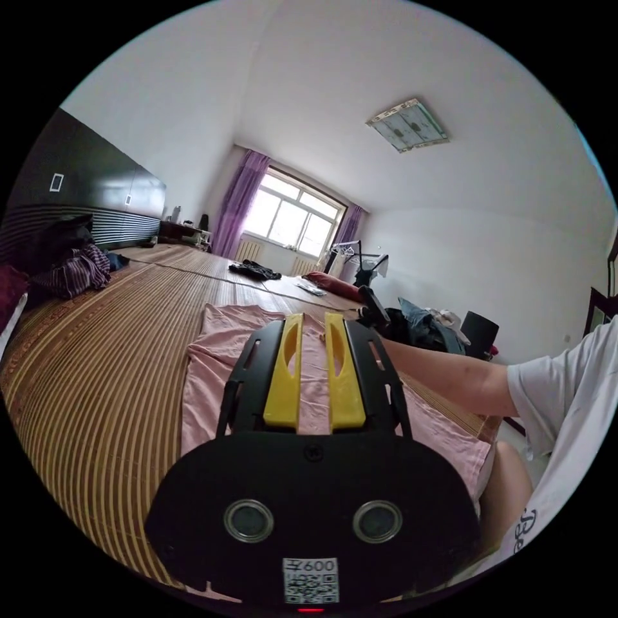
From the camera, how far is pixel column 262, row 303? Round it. About 167 centimeters
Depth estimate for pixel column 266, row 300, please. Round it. About 178 centimeters
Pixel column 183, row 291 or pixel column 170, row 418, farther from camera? Pixel column 183, row 291
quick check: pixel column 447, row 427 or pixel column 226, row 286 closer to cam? Pixel column 447, row 427
